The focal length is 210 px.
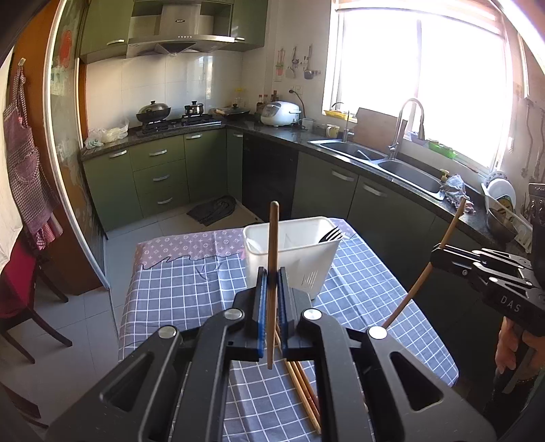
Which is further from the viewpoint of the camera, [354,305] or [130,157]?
[130,157]

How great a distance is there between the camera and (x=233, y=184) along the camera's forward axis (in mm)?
1944

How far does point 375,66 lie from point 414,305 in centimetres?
160.0

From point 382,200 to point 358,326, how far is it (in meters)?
0.665

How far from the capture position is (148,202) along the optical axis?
5.211 feet

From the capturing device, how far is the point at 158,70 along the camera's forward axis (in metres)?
1.408

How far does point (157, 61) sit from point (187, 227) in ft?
5.539

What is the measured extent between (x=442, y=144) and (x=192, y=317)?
154.4 cm

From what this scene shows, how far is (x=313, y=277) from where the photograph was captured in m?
0.337

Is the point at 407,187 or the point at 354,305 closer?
the point at 354,305

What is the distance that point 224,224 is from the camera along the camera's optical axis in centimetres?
179.2

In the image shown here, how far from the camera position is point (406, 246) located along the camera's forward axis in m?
0.794

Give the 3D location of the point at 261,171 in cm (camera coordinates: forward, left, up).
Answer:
(151.2, 6.5, 37.8)

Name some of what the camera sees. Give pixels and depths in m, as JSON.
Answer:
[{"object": "dark metal fork", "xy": [329, 234], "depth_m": 0.323}, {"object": "white plastic utensil caddy", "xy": [292, 251], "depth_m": 0.278}, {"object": "darker brown wooden chopstick", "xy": [272, 244], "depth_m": 0.118}, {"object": "steel double sink", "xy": [385, 163], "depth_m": 1.013}, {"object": "blue-and-white checked cloth", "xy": [190, 300], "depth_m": 0.367}]

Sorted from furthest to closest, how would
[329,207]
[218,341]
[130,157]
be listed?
[130,157], [329,207], [218,341]

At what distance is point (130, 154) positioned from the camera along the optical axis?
1274 mm

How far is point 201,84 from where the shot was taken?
69.86 inches

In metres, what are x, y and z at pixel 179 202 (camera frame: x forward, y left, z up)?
(1.794, 0.834, 0.184)
